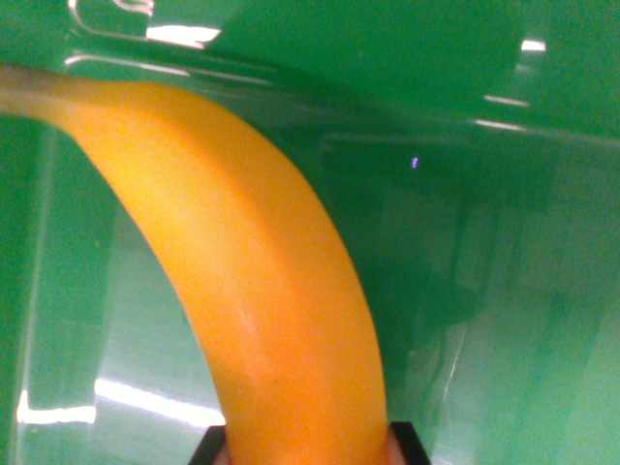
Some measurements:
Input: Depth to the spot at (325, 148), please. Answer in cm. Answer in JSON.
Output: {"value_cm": 16.9}
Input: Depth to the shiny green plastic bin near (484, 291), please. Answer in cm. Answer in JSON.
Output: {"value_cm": 17.2}
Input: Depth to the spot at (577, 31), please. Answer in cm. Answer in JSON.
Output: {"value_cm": 16.1}
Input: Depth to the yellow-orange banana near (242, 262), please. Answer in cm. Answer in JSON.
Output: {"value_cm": 13.6}
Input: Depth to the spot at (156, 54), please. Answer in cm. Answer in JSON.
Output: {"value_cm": 16.7}
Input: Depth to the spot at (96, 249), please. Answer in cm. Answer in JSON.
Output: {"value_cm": 17.9}
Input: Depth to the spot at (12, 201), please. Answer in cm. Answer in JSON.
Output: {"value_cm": 17.0}
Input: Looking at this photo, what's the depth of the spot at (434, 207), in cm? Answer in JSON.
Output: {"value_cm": 17.0}
